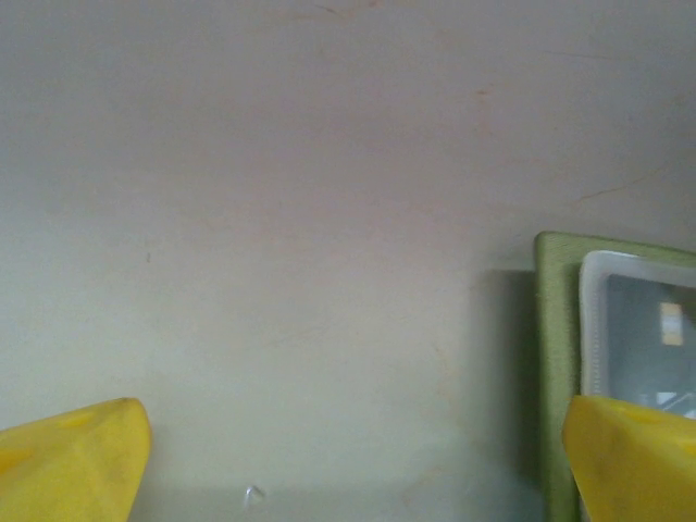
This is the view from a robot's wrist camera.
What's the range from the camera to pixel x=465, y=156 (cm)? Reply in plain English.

Close to 12.8 cm.

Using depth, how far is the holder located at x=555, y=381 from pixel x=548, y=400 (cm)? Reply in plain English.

0.5 cm

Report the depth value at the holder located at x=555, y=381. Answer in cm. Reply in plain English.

It's roughly 10.7 cm from the lens.

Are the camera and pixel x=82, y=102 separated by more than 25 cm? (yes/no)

No.

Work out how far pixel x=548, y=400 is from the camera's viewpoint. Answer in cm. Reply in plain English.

It's about 10.6 cm away.

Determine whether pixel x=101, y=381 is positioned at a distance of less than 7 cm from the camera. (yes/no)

No.

